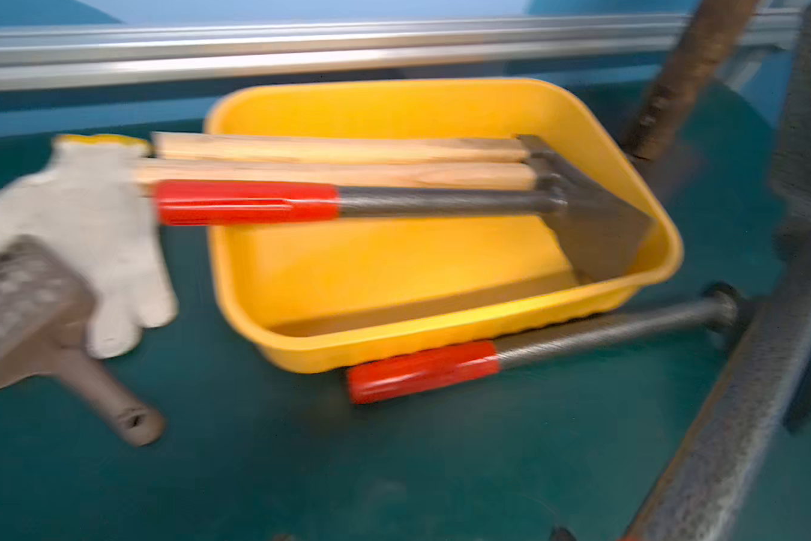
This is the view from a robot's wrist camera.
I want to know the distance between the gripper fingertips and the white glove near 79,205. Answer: Close to 15.2 in.
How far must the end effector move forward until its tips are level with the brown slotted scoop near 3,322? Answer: About 6.6 in, forward only.
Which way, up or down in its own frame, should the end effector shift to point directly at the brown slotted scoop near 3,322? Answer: Go down.
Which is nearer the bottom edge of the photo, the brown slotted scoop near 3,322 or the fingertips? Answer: The fingertips are nearer the bottom of the photo than the brown slotted scoop near 3,322.
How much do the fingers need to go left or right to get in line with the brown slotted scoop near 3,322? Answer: Around 10.6 in to the left.
